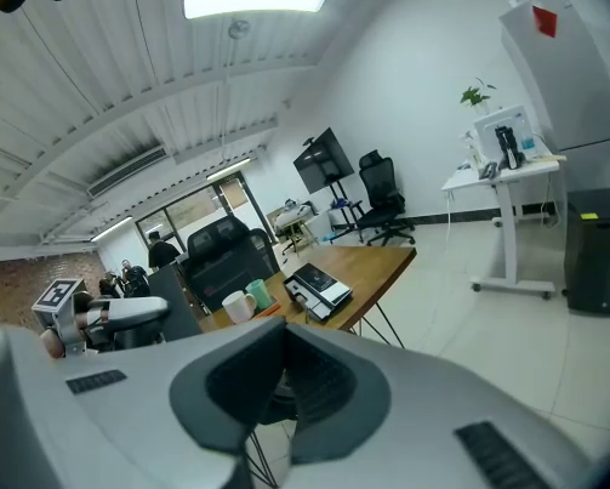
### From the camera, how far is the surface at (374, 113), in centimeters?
The camera is 176.3 cm from the surface at (374, 113).

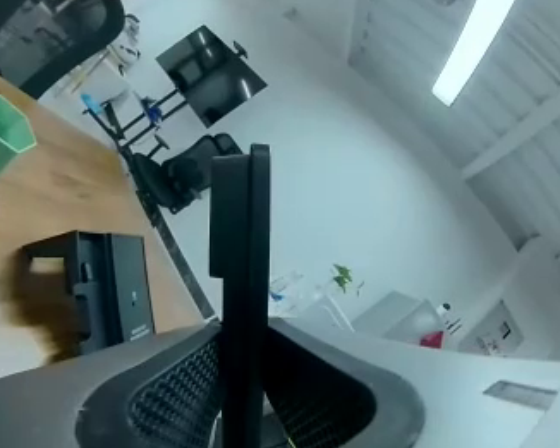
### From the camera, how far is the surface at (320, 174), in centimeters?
The camera is 218.0 cm from the surface at (320, 174).

